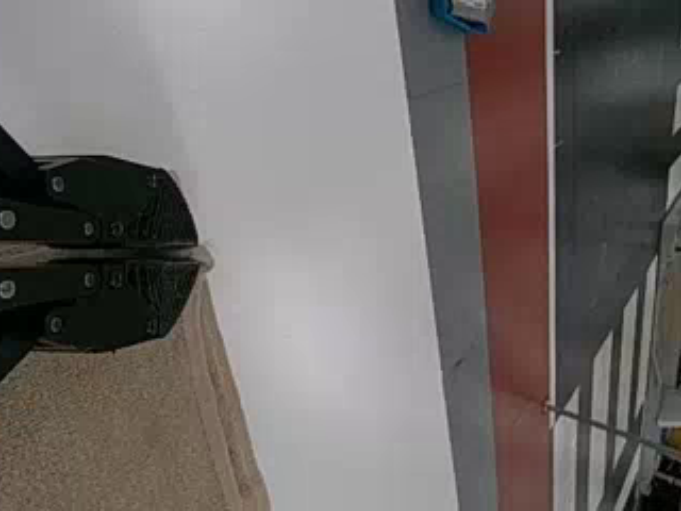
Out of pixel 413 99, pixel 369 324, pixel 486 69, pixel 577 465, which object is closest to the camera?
pixel 369 324

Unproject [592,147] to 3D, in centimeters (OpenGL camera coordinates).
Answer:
(178.1, 76.0, -319.0)

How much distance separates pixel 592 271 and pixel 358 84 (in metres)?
3.820

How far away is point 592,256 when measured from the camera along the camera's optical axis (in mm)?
3522

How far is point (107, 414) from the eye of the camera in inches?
9.03

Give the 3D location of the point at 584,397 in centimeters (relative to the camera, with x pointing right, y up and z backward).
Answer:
(209.1, -121.5, -388.6)

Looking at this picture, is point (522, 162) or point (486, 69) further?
point (522, 162)

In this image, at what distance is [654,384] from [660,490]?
2149 millimetres

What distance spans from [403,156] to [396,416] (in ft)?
0.757

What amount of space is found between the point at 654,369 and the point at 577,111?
4.668m

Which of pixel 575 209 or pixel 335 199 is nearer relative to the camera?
pixel 335 199

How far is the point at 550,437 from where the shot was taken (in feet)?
11.063

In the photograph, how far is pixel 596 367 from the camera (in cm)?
405.6

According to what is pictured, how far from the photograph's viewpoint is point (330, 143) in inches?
12.27

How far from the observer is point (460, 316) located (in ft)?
7.002

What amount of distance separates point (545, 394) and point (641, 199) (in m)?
2.554

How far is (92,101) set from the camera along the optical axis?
0.206 meters

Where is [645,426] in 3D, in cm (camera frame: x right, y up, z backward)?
(414.9, -232.9, -611.3)

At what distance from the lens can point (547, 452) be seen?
3391 mm

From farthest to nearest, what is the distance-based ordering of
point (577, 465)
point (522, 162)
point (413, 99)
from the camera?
point (577, 465), point (522, 162), point (413, 99)

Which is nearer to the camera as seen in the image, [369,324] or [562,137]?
[369,324]

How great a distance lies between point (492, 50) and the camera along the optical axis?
2.030 m

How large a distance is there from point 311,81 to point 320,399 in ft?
0.728
